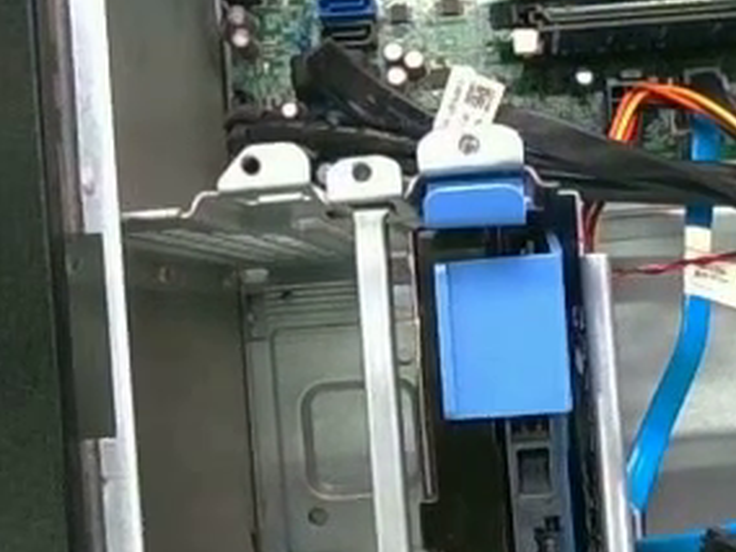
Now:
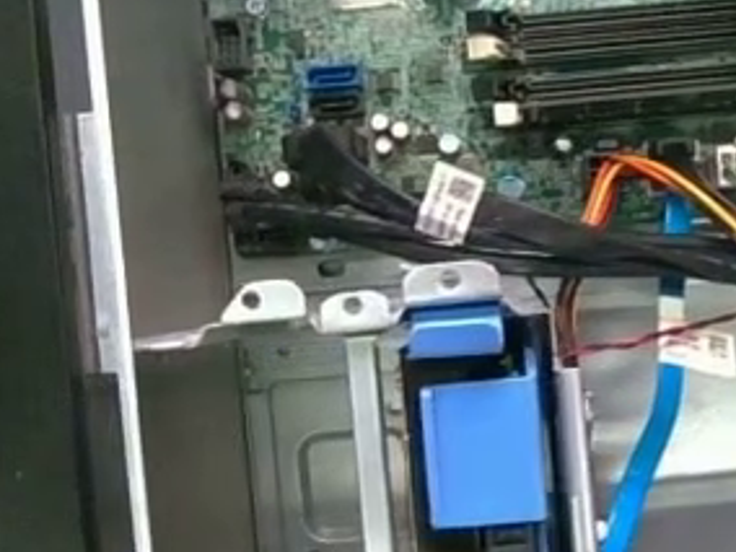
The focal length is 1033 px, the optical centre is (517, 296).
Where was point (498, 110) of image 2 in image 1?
[518, 37]
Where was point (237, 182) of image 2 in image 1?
[242, 109]
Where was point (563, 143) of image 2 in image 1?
[584, 76]
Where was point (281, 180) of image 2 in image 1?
[288, 111]
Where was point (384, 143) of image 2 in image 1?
[397, 74]
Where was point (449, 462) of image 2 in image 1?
[466, 345]
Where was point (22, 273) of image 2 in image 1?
[0, 117]
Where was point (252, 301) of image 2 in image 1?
[251, 167]
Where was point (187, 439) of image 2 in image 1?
[183, 368]
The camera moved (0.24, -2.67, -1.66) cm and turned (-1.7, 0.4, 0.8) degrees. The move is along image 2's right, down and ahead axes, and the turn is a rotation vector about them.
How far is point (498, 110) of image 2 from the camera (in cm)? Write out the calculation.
In image 1: (518, 37)
Lens distortion: small
Corrected for the turn = (518, 37) rotated by (1.7, -0.4, -0.8) degrees = (507, 4)
Parallax in y = 4 - 110 = -106 px
Pixels from centre = 4 - 296 = -292 px
Depth = (focal length × move down - pixels from centre × move ahead) / parallax = (1033 × (-2.67) - (-292) × (-1.66)) / (-106) = (-2758.11 - 484.72) / (-106) = -3242.83 / (-106) = 30.6 cm
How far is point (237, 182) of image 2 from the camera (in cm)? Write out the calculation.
In image 1: (242, 109)
Lens distortion: small
Corrected for the turn = (242, 109) rotated by (1.7, -0.4, -0.8) degrees = (230, 81)
Parallax in y = 81 - 182 = -101 px
Pixels from centre = 81 - 296 = -215 px
Depth = (focal length × move down - pixels from centre × move ahead) / parallax = (1033 × (-2.67) - (-215) × (-1.66)) / (-101) = (-2758.11 - 356.9) / (-101) = -3115.01 / (-101) = 30.8 cm
